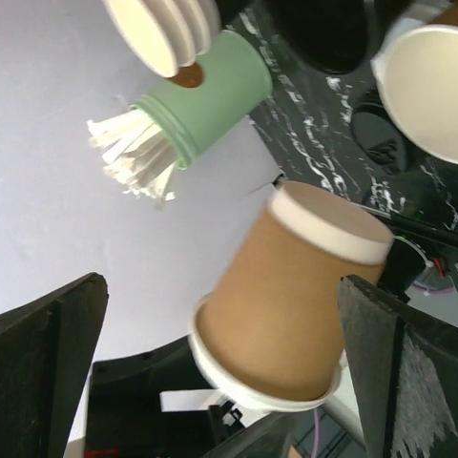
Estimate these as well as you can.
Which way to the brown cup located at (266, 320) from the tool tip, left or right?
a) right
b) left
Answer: a)
